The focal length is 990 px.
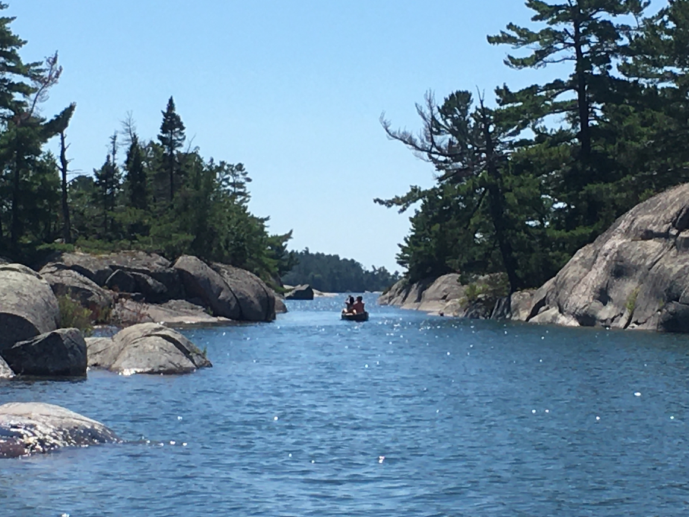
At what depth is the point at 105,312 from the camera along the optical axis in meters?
52.7

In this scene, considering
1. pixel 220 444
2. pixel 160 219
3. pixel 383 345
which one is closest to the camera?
pixel 220 444

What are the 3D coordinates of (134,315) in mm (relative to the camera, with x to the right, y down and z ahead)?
(-11791, 3176, 55570)

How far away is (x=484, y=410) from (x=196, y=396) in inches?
288

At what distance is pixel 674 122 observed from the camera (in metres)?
53.2

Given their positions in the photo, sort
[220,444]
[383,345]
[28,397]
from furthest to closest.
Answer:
[383,345] → [28,397] → [220,444]

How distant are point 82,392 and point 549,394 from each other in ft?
39.0

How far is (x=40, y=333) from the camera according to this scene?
30.7 m

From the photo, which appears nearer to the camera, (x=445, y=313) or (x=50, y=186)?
(x=50, y=186)

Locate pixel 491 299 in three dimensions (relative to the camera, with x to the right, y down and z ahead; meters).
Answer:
(10.21, 2.85, 68.97)

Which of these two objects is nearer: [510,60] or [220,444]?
[220,444]

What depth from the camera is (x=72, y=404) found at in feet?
75.1

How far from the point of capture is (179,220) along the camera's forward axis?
73465 mm

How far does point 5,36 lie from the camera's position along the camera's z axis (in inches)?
2587

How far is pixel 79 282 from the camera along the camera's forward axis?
5551 centimetres

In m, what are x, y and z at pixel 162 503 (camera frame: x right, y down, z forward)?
(-2.51, 3.37, 13.64)

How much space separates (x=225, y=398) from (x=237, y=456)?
7811 mm

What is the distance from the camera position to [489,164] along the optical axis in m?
67.4

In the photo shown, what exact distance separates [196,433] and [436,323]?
4582 centimetres

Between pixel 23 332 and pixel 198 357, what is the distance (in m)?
5.57

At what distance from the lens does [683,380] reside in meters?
27.1

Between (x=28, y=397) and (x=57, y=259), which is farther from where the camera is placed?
(x=57, y=259)

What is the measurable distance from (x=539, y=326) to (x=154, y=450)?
3941 cm
